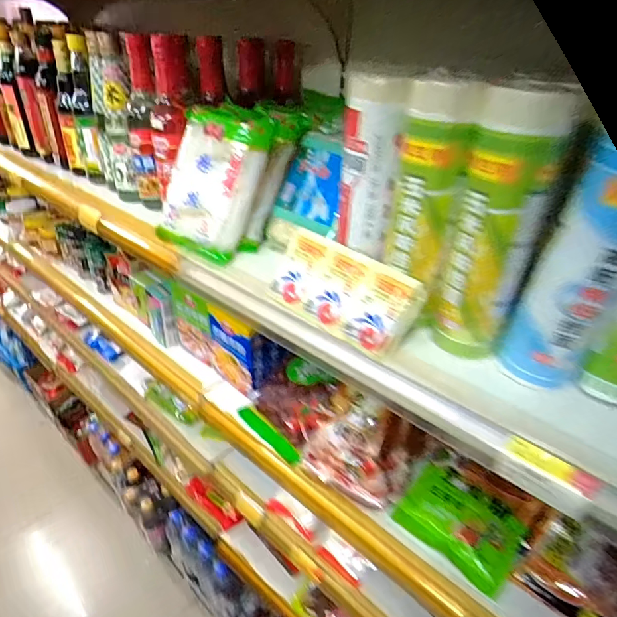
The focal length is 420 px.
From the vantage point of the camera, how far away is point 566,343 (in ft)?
1.145

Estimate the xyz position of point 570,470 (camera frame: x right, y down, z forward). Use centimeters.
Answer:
(19.9, 12.3, 31.8)

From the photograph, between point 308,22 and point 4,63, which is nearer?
point 308,22

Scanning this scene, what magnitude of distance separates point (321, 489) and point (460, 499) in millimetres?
186

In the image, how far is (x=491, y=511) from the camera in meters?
0.547

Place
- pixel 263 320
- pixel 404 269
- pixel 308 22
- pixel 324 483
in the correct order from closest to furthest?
pixel 404 269 → pixel 263 320 → pixel 324 483 → pixel 308 22

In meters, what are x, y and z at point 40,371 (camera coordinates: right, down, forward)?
(-1.082, 0.256, 1.690)

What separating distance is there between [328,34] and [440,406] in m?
0.628

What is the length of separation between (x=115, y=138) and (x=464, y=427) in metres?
0.682

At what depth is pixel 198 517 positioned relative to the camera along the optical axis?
1033mm

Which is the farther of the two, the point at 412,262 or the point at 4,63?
the point at 4,63

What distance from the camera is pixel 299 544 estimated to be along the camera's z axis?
2.359 ft

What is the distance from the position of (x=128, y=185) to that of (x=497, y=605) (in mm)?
809

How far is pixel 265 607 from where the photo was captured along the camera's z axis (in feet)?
3.026

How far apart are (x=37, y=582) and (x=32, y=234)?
1.048 metres

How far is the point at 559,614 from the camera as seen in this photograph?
0.461m

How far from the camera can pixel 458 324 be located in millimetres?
402

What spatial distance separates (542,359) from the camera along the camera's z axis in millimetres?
365

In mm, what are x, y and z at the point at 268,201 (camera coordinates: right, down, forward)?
(-57, -152, 592)

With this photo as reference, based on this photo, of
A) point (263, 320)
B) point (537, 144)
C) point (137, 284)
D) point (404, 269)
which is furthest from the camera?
point (137, 284)

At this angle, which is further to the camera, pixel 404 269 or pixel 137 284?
pixel 137 284

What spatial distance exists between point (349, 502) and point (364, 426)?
103 millimetres

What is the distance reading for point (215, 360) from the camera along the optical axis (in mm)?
763
